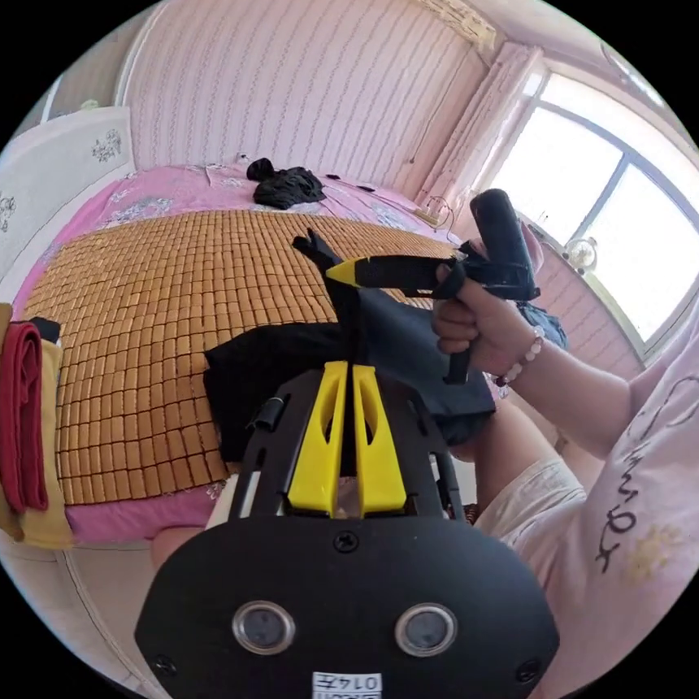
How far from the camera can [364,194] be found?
132.6cm

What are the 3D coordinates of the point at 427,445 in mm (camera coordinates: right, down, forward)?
(28, 34, 74)

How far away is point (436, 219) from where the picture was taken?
139.8 cm

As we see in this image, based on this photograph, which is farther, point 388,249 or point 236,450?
point 388,249

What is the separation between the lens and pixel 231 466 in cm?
23.8

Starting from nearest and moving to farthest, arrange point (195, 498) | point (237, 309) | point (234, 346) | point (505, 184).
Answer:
point (195, 498) < point (234, 346) < point (237, 309) < point (505, 184)

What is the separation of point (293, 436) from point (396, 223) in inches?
49.71

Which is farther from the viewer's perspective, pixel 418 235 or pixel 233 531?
pixel 418 235

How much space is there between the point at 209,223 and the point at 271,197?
297 millimetres

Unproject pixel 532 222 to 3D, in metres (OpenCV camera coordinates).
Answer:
(1.496, -1.075, 1.346)

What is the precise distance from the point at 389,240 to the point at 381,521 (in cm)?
97.0

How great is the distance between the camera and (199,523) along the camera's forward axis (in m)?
0.194

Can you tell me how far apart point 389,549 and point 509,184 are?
2.523 m

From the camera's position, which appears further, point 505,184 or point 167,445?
point 505,184

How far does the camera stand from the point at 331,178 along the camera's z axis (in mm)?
1386

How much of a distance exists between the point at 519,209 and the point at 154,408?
249.2cm

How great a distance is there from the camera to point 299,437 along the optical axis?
7.6cm

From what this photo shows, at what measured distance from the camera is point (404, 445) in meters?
0.075

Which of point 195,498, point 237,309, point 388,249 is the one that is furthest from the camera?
point 388,249

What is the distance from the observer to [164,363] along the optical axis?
11.20 inches

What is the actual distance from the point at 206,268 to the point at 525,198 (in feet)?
7.677

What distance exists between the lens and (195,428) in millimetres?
248

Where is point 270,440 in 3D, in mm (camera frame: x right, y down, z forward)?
(-28, 32, 75)
